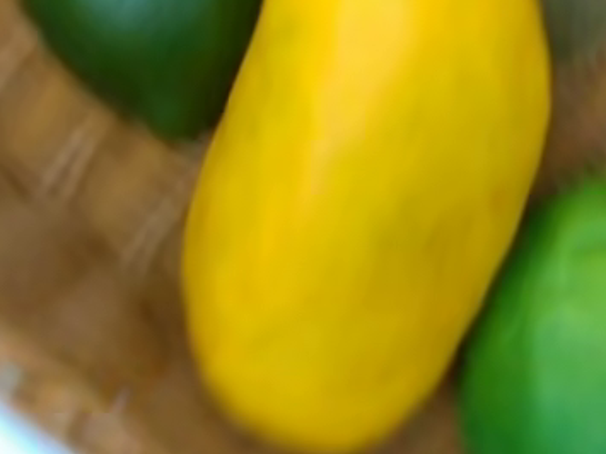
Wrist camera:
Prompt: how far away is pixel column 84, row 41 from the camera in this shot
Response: 20.7 cm

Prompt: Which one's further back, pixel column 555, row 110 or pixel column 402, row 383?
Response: Pixel column 555, row 110

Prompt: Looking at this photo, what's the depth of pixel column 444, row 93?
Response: 18.5 cm

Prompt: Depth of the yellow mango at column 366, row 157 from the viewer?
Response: 18.5 cm

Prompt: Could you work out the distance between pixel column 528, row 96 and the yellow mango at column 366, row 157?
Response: 3.6 cm

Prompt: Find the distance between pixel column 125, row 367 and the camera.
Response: 20.8 cm

